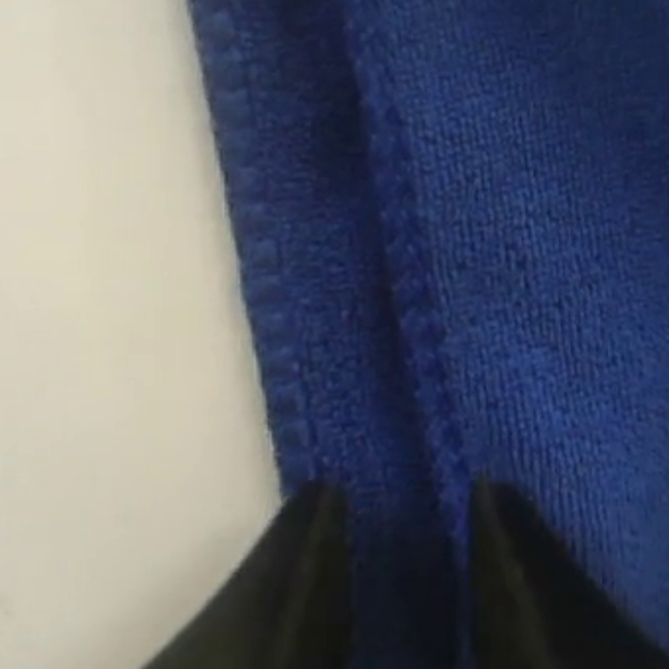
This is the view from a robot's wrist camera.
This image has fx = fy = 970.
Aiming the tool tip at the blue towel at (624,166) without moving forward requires 3.0 centimeters right and 4.2 centimeters up.
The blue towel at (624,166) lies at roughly 13.3 centimeters from the camera.
